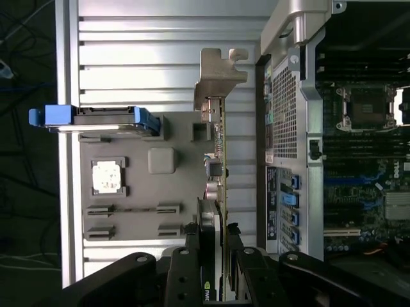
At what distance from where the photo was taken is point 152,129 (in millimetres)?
327

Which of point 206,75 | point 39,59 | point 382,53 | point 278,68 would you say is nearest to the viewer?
point 206,75

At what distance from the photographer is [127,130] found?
0.937ft

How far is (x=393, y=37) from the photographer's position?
35.6 cm

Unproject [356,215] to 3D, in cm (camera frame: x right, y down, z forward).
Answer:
(24.7, 9.6, 40.6)

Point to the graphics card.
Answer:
(221, 160)

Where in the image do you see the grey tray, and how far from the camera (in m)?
(174, 127), 0.413 m

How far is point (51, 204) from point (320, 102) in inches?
52.55

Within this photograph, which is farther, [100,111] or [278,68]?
[278,68]

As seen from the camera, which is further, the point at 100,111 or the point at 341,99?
the point at 341,99

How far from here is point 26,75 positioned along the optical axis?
1.215m

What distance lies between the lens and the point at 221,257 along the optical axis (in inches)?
5.44

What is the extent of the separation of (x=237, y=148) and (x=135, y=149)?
6.62 inches

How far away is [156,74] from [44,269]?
131.5 centimetres

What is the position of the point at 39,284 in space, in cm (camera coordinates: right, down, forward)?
(-83.3, 65.0, 125.9)

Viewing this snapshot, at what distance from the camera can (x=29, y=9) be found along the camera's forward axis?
4.043 feet

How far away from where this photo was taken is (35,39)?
4.014ft

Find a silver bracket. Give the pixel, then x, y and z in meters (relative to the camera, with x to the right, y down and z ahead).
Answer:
(217, 70), at (0.007, -0.044, 0.128)

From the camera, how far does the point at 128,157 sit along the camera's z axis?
1.343 ft

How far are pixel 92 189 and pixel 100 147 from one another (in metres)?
0.069
